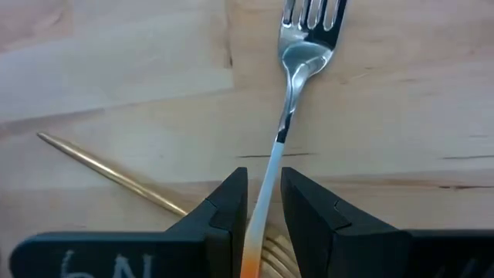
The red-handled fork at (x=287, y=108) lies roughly 3.6 centimeters from the fingertips.
